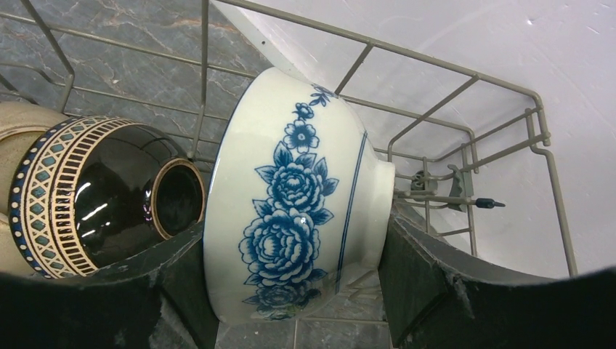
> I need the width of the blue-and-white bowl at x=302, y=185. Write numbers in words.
six centimetres
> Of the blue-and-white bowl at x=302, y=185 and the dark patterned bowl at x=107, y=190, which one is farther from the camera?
the dark patterned bowl
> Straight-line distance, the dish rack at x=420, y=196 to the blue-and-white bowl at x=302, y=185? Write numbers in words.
twenty-eight centimetres
